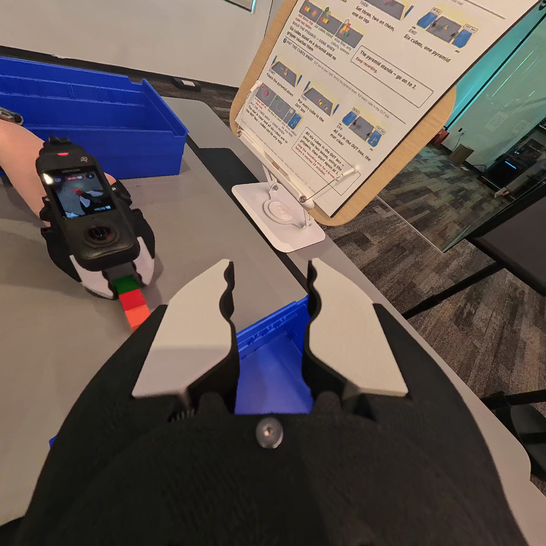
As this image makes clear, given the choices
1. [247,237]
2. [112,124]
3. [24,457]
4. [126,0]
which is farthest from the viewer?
[126,0]

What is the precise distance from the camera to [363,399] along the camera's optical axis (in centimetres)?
6.2

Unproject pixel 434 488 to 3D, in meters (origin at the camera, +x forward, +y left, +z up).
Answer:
(0.042, -0.030, -0.040)

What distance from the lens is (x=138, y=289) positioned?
12.44 inches

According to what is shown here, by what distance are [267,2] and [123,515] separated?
3.96 meters

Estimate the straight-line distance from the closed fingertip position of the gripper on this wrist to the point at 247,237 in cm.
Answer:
34.8

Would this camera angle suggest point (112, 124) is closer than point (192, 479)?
No

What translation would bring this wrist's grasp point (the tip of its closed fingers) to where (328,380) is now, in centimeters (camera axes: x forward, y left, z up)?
(-7.7, -1.8, -3.8)

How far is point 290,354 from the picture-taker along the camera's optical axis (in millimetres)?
362

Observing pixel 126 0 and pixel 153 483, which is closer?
pixel 153 483

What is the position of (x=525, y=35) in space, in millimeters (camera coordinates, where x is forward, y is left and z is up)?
(4089, -4506, 4231)

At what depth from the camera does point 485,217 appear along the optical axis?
360.5 centimetres

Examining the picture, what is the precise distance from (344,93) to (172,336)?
0.41 m

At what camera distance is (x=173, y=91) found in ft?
7.94

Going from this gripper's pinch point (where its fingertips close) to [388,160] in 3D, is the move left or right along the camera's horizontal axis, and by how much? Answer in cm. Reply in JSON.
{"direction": "right", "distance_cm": 16.3}

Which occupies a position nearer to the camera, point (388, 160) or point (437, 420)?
point (437, 420)

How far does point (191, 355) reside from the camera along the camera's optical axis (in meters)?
0.07

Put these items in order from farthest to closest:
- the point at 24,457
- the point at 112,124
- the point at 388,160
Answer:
the point at 112,124, the point at 388,160, the point at 24,457

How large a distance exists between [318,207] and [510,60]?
7091mm

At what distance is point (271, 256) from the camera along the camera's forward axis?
18.69 inches

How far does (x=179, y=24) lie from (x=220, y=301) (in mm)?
3398

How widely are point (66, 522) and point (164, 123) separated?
0.63 meters

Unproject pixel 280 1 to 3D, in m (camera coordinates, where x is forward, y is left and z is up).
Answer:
(2.511, -0.083, 2.978)

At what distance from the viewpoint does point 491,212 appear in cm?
383.9

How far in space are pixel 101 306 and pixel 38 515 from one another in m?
0.33

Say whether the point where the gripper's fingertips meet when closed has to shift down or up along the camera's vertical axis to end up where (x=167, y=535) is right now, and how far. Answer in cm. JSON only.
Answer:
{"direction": "down", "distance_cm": 4.9}

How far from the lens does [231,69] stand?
2830 mm
